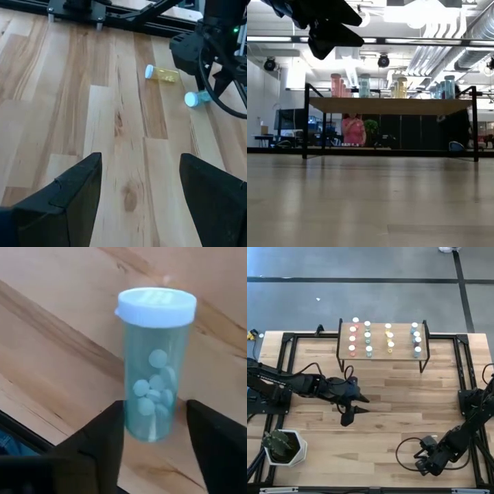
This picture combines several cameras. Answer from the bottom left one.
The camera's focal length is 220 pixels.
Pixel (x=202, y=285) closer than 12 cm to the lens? Yes.
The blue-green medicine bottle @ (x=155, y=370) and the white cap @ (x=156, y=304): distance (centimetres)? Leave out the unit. 2.7
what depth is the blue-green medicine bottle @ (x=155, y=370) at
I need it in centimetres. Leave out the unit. 8.9
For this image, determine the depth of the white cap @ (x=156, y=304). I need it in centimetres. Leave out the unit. 7.2
